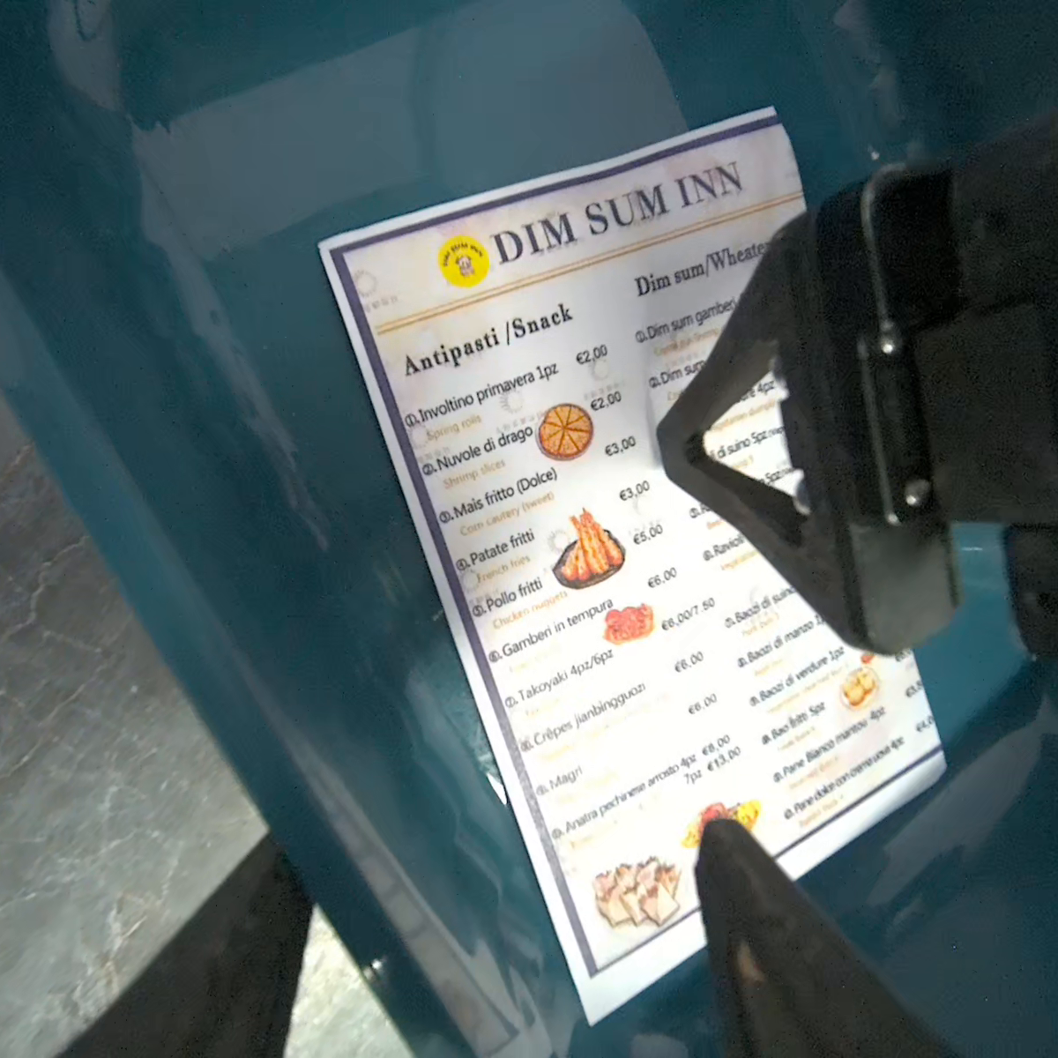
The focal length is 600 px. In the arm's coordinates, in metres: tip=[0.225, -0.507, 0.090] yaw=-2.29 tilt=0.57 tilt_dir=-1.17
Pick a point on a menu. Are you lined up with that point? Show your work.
Menu: pixel (676, 703)
Going straight down, the gripper lands at: (429, 733)
Offset right in the picture ≈ 0.073 m
Offset up in the picture ≈ 0.003 m
Picture right, in the arm's axes = (cos(yaw), sin(yaw)) = (cos(-2.29), sin(-2.29)) = (-0.659, -0.752)
Picture up, in the arm's axes = (-sin(yaw), cos(yaw)) = (0.752, -0.659)
Move = offset right × picture right + offset up × picture up = 0.073 × (-0.659, -0.752) + 0.003 × (0.752, -0.659) = (-0.046, -0.057) m
Target = tip + move = (0.225, -0.507) + (-0.046, -0.057) = (0.179, -0.564) m
Distance to move = √((-0.046)² + (-0.057)²) = 0.073 m
Lined up (within 0.02 m)? 0.073 ≥ 0.02, so no
